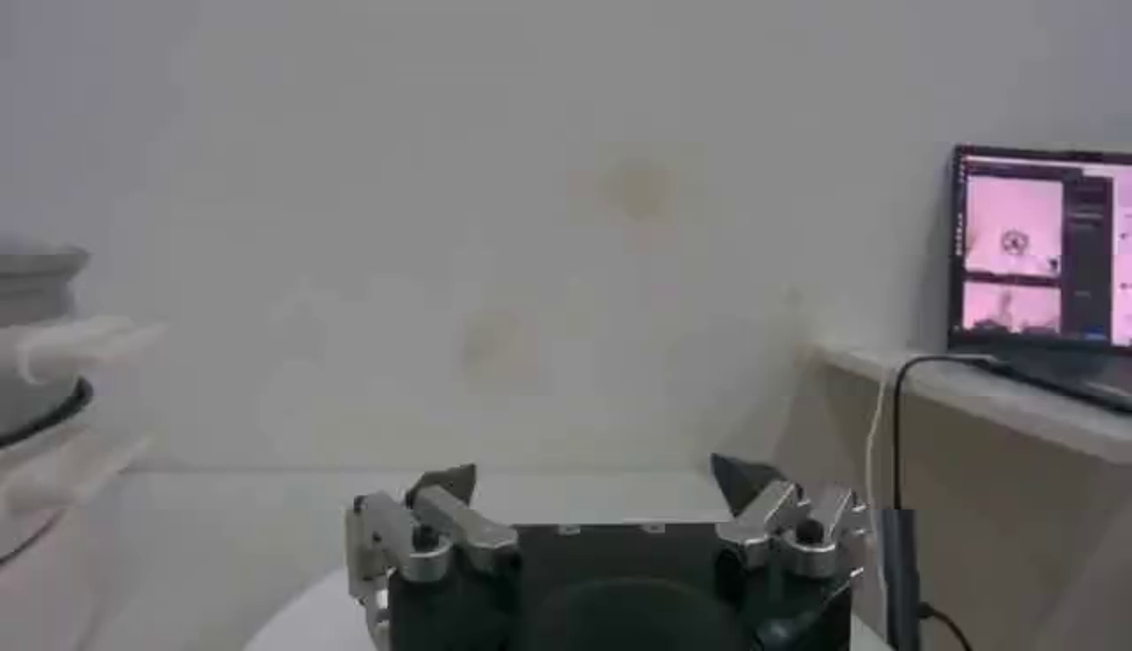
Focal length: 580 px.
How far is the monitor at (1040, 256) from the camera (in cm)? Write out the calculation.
Physical size ≈ 22.8 cm
Edge pixels: (1039, 346), (1042, 151)
Size in the image = √((1042 − 1039)² + (346 − 151)²) = 195 px
Depth = focal length × physical size ÷ size in the image = 580 × 22.8 ÷ 195 = 67.8 cm
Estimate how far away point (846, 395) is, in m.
0.698
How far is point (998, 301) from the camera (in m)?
0.665
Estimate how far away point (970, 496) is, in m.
0.722
